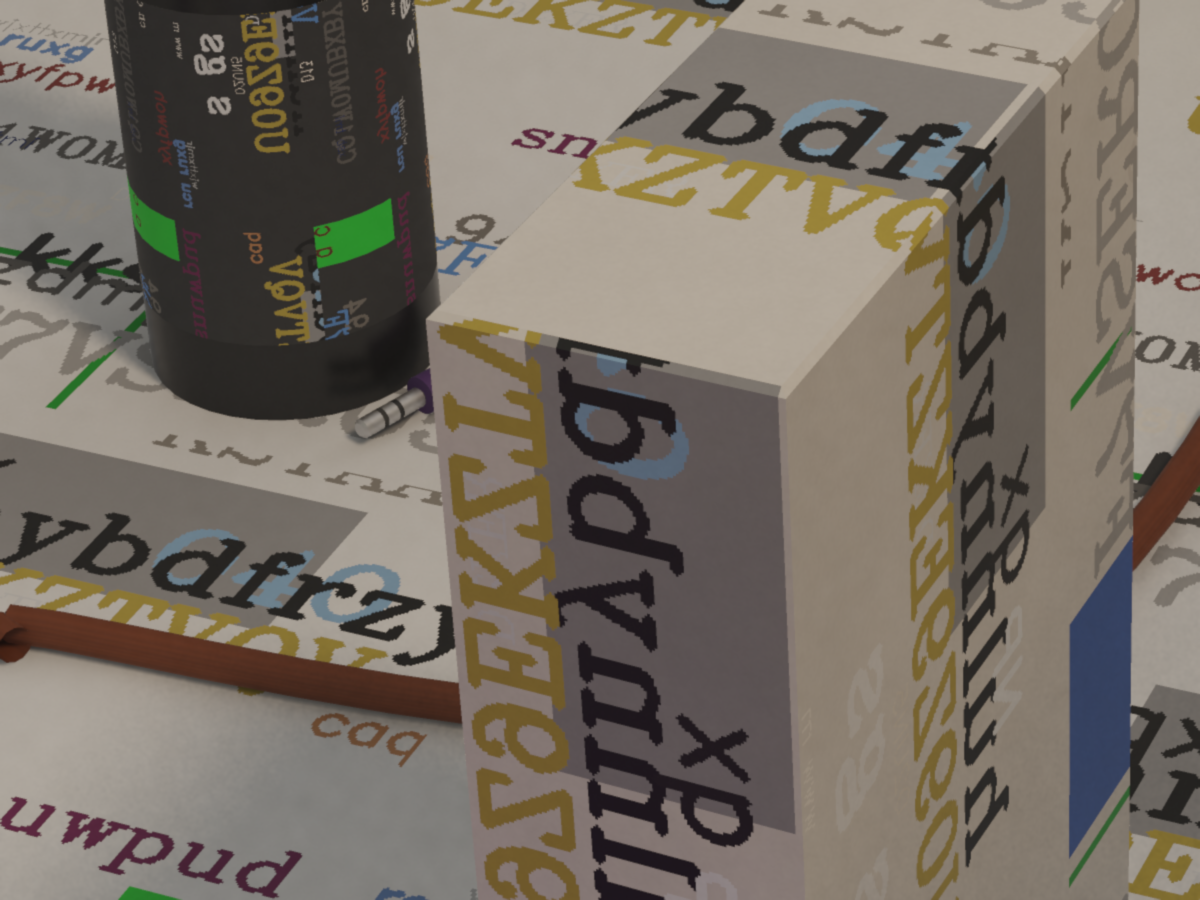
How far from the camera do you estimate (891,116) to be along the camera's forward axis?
458 millimetres

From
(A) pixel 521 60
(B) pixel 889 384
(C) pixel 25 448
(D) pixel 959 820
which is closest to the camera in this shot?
(B) pixel 889 384

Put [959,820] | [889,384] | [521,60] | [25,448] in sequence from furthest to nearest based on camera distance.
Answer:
[521,60] → [25,448] → [959,820] → [889,384]

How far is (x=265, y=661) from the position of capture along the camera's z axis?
675 mm

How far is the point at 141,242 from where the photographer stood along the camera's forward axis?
29.23 inches

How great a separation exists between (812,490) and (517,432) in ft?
0.10

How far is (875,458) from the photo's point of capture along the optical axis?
43.9cm

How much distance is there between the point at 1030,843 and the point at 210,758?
18.9 cm

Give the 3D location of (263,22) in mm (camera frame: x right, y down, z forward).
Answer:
(-54, -69, 703)

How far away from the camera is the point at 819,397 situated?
42.2 cm

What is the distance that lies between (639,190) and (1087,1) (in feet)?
0.20

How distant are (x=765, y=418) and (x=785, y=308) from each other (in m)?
0.01

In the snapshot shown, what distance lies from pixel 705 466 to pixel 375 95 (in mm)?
306

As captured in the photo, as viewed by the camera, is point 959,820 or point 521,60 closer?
point 959,820

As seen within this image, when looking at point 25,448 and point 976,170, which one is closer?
point 976,170

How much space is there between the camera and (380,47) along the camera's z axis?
2.352ft

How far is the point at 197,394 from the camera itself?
74.8cm

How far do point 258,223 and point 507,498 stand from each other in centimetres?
29.3

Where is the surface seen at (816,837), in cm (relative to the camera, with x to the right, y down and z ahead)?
(2.2, 3.9, 44.6)

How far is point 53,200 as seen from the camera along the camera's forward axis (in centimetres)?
81.3

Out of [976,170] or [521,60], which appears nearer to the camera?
[976,170]

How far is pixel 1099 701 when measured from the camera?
523mm

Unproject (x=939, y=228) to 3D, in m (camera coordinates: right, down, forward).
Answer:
(0.034, -0.022, 0.441)
